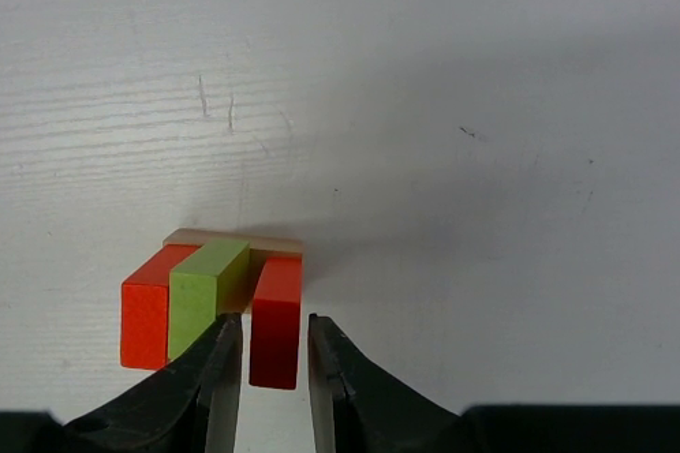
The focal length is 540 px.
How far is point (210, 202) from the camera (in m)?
0.209
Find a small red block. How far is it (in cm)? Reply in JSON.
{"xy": [279, 288], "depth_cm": 15.1}
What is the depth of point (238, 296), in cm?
16.6
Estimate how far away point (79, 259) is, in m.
0.217
